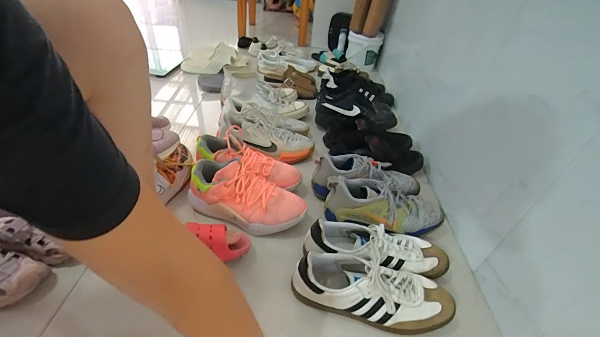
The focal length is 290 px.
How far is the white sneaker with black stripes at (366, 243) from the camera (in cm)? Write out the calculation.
Opposite edges: (307, 231), (449, 261)
Physical size parallel to the image plane ≈ 30.5 cm
Apparent size = √((449 − 307)² + (261 − 231)²) = 145 px
Distance = focal length × physical size / apparent size = 290 × 30.5 / 145 = 61.0 cm
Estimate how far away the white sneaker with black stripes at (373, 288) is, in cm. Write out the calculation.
Opposite edges: (294, 270), (453, 318)
Physical size parallel to the image plane ≈ 31.3 cm
Apparent size = √((453 − 294)² + (318 − 270)²) = 166 px
Distance = focal length × physical size / apparent size = 290 × 31.3 / 166 = 54.7 cm
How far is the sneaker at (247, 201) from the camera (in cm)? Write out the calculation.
Opposite edges: (191, 170), (304, 216)
Physical size parallel to the image plane ≈ 29.0 cm
Apparent size = √((304 − 191)² + (216 − 170)²) = 122 px
Distance = focal length × physical size / apparent size = 290 × 29.0 / 122 = 68.9 cm
